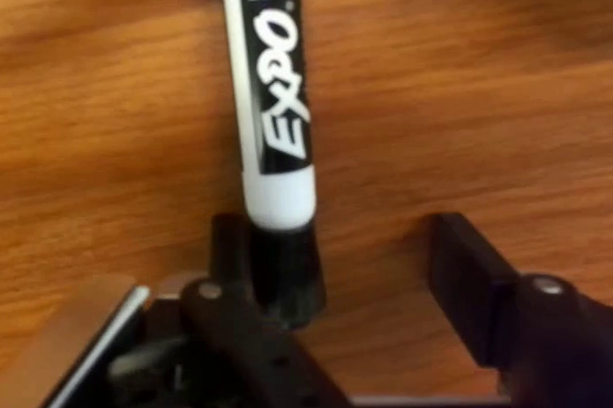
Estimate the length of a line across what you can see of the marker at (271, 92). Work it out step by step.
Actual span ~ 1.6 cm
Edges: (234, 95), (306, 90)
Span in the image = sqrt((306 - 234)**2 + (95 - 90)**2) = 72 px
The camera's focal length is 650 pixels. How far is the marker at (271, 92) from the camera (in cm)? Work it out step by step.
Depth = focal length * actual span / span in the image = 650 * 1.6 / 72 = 14.4 cm
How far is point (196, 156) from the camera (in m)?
0.16
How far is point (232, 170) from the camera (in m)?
0.16
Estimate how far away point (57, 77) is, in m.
0.15
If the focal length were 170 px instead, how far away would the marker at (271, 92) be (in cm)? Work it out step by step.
Depth = focal length * actual span / span in the image = 170 * 1.6 / 72 = 3.8 cm
